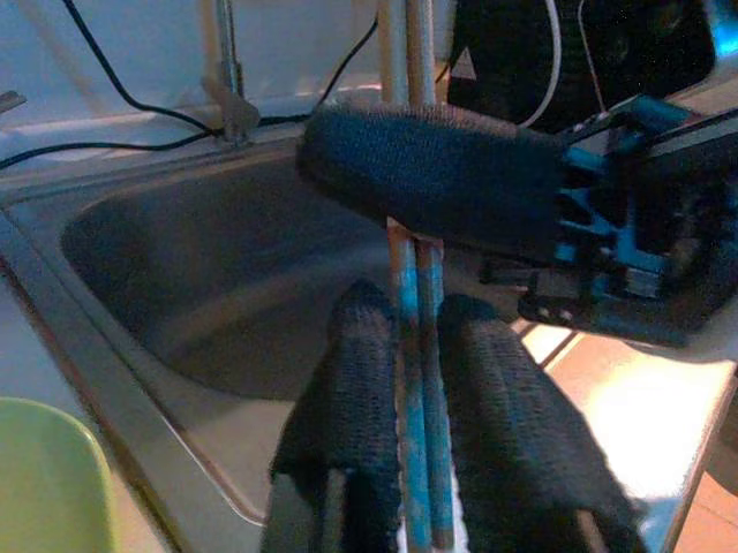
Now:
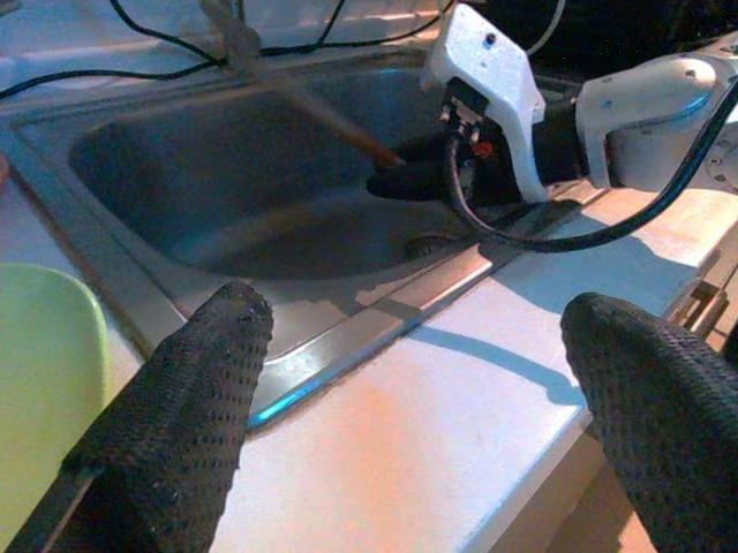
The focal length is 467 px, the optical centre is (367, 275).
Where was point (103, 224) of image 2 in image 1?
[99, 326]
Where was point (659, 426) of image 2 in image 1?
on the gripper
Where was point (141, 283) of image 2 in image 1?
[144, 407]
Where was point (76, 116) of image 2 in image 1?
[69, 193]
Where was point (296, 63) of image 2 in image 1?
[293, 134]
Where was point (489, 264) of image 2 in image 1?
hidden
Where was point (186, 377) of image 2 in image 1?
on the gripper
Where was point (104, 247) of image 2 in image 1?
[101, 357]
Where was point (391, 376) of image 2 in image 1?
hidden
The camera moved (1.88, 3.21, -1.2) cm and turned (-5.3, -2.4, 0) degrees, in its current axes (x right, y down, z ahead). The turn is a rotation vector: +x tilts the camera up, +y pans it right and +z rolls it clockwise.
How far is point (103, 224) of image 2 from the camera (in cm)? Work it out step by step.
In image 1: (99, 326)
Lens distortion: small
Without the rotation = (99, 326) rotated by (5.3, 2.4, 0) degrees = (126, 282)
Shift in y = 282 - 224 = 58 px
Pixels from centre = 282 - 275 = 7 px
Depth = (focal length * move down - pixels from centre * move ahead) / shift = (467 * 3.21 - 7 * (-1.2)) / 58 = (1499.07 - (-8.4)) / 58 = 1507.47 / 58 = 26.0 cm
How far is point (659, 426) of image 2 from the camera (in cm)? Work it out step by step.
In image 1: it moves with the camera, so can't triangulate
Depth by eye ≈ 6.7 cm
